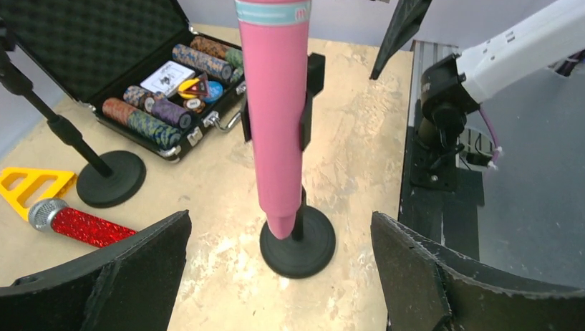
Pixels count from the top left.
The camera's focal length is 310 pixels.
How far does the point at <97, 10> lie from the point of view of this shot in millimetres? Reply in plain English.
The camera is 574mm from the point at <97, 10>.
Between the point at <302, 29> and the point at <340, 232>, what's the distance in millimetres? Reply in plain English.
roughly 357mm
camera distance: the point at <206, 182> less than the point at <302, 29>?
no
